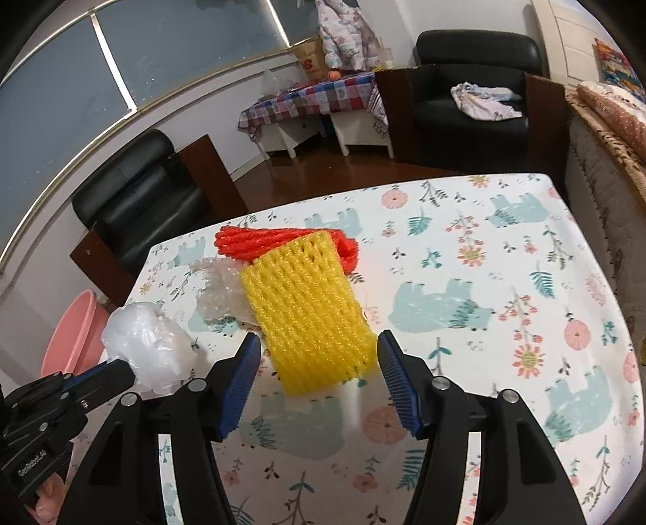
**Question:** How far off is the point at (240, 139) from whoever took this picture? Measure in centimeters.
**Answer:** 183.4 centimeters

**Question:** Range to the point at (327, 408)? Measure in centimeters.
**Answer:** 12.0 centimeters

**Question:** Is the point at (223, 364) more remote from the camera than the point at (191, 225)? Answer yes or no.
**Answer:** no

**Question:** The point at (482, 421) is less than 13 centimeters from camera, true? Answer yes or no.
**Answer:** yes

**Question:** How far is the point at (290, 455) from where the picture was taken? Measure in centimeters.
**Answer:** 10.6 centimeters

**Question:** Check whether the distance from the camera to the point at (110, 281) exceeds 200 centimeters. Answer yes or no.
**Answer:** no

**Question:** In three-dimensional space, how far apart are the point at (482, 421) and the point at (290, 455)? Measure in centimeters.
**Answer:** 9.7 centimeters

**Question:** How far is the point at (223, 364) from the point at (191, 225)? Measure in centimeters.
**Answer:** 120.1 centimeters

